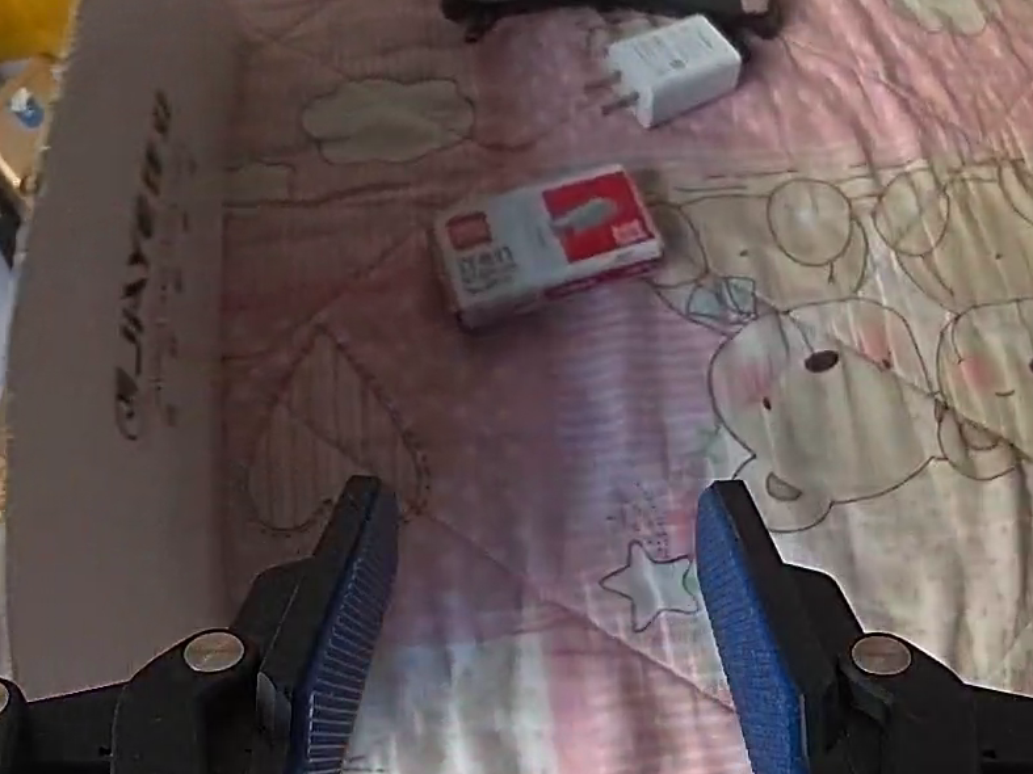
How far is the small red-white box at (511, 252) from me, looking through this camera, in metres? Approximately 0.258 metres.
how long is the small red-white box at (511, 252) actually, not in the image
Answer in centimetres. Approximately 7.0 centimetres.
